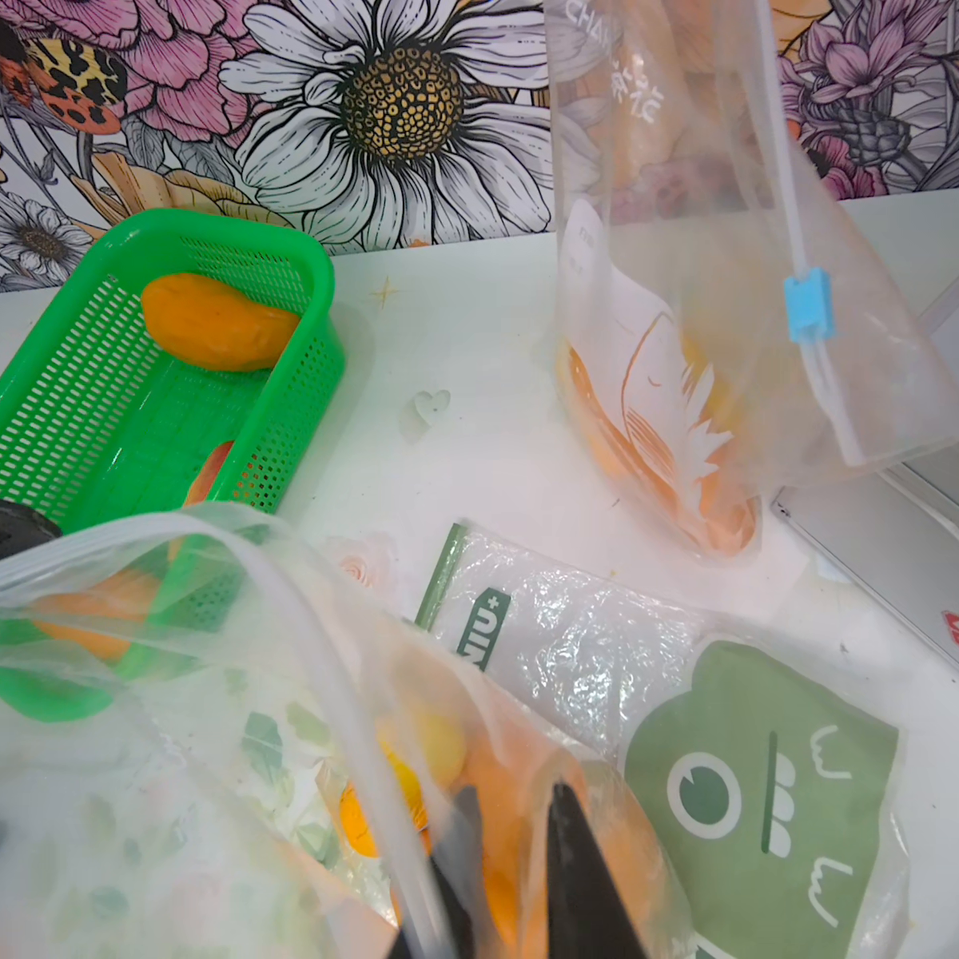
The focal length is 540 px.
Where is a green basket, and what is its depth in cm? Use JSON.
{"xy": [92, 437], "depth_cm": 50.0}
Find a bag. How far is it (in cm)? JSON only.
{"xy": [678, 284], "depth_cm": 22.9}
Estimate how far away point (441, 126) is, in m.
0.443
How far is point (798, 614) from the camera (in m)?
0.357
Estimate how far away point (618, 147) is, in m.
0.230
